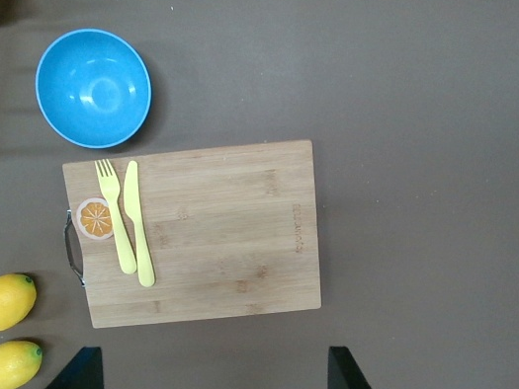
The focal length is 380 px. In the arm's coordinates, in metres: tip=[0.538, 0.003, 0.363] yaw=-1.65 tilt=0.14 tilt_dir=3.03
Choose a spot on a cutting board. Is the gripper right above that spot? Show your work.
Cutting board: at (229, 211)
Going straight down, the gripper lands at: (233, 196)
Gap right in the picture ~ -0.005 m
Gap up in the picture ~ -0.020 m
Picture right, in the arm's axes = (cos(yaw), sin(yaw)) = (cos(-1.65), sin(-1.65)) = (-0.079, -0.997)
Picture up, in the arm's axes = (-sin(yaw), cos(yaw)) = (0.997, -0.079)
Move = gap right * picture right + gap up * picture up = -0.005 * (-0.079, -0.997) + (-0.020) * (0.997, -0.079) = (-0.020, 0.007) m
Target = tip + move = (0.538, 0.003) + (-0.020, 0.007) = (0.518, 0.010) m
Length of the move = sqrt((-0.020)**2 + 0.007**2) = 0.021 m
Lined up (within 0.02 m)? 0.021 >= 0.02, so no
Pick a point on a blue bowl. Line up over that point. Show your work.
Blue bowl: at (93, 87)
Going straight down, the gripper lands at: (233, 196)
Gap right in the picture ~ -0.173 m
Gap up in the picture ~ 0.145 m
Picture right, in the arm's axes = (cos(yaw), sin(yaw)) = (cos(-1.65), sin(-1.65)) = (-0.079, -0.997)
Picture up, in the arm's axes = (-sin(yaw), cos(yaw)) = (0.997, -0.079)
Move = gap right * picture right + gap up * picture up = -0.173 * (-0.079, -0.997) + 0.145 * (0.997, -0.079) = (0.158, 0.161) m
Target = tip + move = (0.538, 0.003) + (0.158, 0.161) = (0.696, 0.164) m
Length of the move = sqrt(0.158**2 + 0.161**2) = 0.226 m
Already lined up (within 0.02 m)? 0.226 >= 0.02, so no
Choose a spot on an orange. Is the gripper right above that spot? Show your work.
Orange: at (93, 211)
Going straight down, the gripper lands at: (233, 196)
Gap right in the picture ~ -0.187 m
Gap up in the picture ~ -0.015 m
Picture right, in the arm's axes = (cos(yaw), sin(yaw)) = (cos(-1.65), sin(-1.65)) = (-0.079, -0.997)
Picture up, in the arm's axes = (-sin(yaw), cos(yaw)) = (0.997, -0.079)
Move = gap right * picture right + gap up * picture up = -0.187 * (-0.079, -0.997) + (-0.015) * (0.997, -0.079) = (0.000, 0.188) m
Target = tip + move = (0.538, 0.003) + (0.000, 0.188) = (0.538, 0.191) m
Length of the move = sqrt(0.000**2 + 0.188**2) = 0.188 m
Lined up (within 0.02 m)? 0.188 >= 0.02, so no
